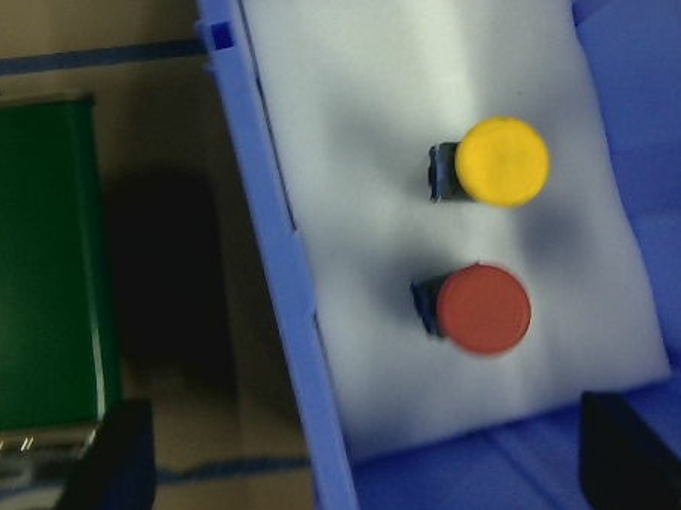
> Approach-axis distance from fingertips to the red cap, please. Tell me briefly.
The red cap: 16.7 centimetres.
